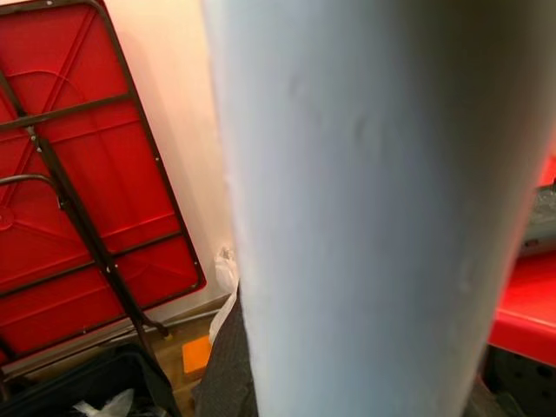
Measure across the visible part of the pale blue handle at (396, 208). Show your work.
Actual size ~ 4.6 cm
Endpoints: (232, 208), (528, 208)
Apparent size = 528 - 232 = 296 px
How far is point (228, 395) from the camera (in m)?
0.065
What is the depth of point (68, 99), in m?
0.779
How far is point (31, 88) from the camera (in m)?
0.751
